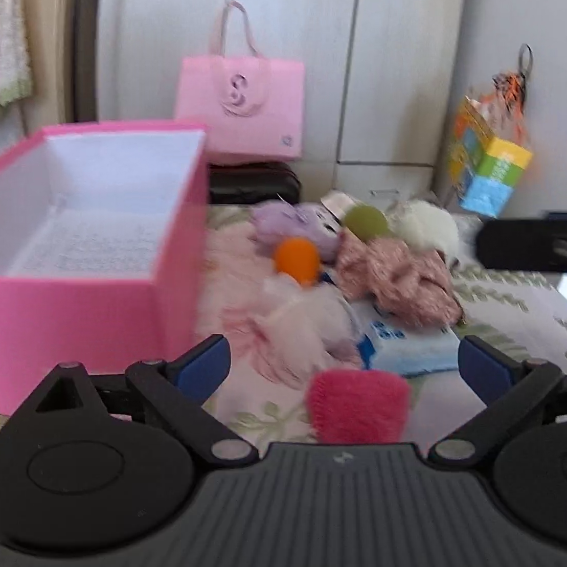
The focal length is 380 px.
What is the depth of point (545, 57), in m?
0.71
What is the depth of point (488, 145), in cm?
77.8
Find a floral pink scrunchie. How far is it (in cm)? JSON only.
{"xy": [398, 282], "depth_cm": 25.3}
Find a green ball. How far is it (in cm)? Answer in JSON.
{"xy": [366, 222], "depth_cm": 32.5}
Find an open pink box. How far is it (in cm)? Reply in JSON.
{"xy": [55, 293], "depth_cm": 12.5}
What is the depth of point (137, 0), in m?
0.72
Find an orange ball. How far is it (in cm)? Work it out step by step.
Position in the image: (297, 258)
Edges: (277, 247), (320, 271)
Size in pixels = √((320 - 277)² + (271 - 247)²) = 49 px
True size ≈ 4.2 cm
Depth = focal length × true size / size in pixels = 380 × 4.2 / 49 = 32.6 cm
